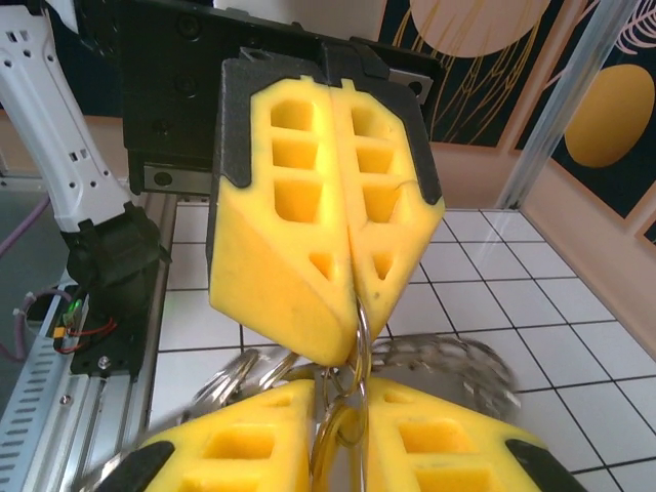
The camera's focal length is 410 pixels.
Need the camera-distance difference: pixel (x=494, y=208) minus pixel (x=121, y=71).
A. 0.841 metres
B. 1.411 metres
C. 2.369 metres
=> A
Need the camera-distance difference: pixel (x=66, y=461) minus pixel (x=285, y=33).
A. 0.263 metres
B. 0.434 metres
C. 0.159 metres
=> A
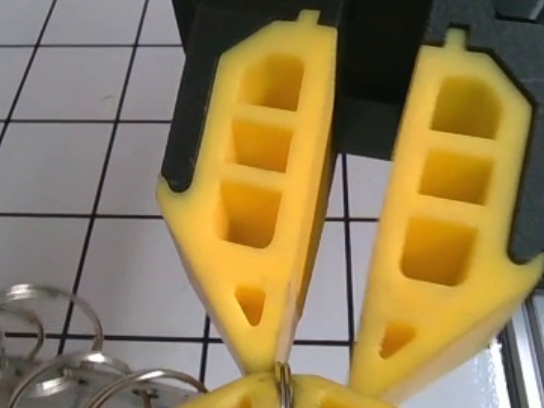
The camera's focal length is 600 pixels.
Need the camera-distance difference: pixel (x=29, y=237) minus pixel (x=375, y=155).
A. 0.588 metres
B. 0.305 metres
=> B
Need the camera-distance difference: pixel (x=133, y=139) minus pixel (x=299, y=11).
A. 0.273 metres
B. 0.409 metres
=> B
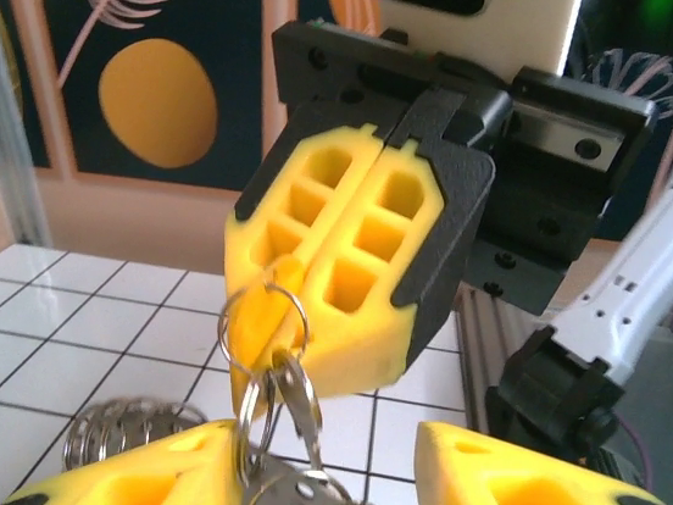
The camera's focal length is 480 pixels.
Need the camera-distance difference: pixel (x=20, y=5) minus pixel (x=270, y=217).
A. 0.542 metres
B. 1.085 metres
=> A
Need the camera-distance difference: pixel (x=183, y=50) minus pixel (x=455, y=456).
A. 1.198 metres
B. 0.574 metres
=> B
